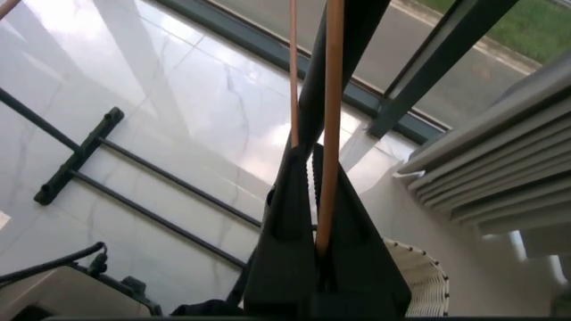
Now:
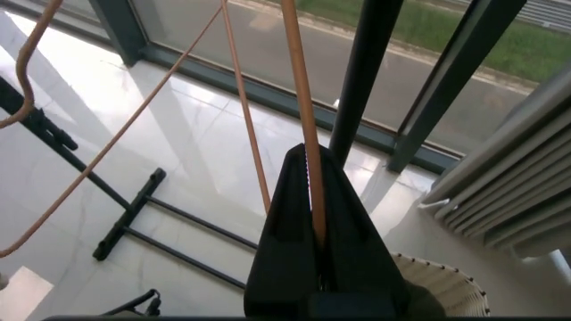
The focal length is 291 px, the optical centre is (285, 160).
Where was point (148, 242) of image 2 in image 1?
[100, 189]
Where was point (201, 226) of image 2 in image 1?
[161, 176]
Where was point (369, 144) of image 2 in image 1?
[352, 103]
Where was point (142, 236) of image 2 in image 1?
[93, 183]
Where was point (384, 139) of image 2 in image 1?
[369, 100]
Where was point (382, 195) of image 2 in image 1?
[357, 159]
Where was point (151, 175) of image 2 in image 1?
[105, 114]
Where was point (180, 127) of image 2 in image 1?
[143, 62]
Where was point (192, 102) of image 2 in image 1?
[160, 32]
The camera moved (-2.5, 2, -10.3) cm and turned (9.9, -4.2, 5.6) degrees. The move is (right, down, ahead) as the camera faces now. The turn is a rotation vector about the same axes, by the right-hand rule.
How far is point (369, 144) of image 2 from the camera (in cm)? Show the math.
Same point in image 1: (352, 103)
Lens distortion: small
Without the rotation = (352, 103) rotated by (-9.9, 4.2, -5.6) degrees = (370, 146)
Disparity in y = 146 - 144 = 2 px, too small to triangulate
Estimated depth ≈ 138.0 cm
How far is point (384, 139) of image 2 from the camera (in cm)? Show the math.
Same point in image 1: (369, 100)
Lens distortion: small
Without the rotation = (369, 100) rotated by (-9.9, 4.2, -5.6) degrees = (387, 141)
Disparity in x = 387 - 384 = 3 px, too small to triangulate
Estimated depth ≈ 135.9 cm
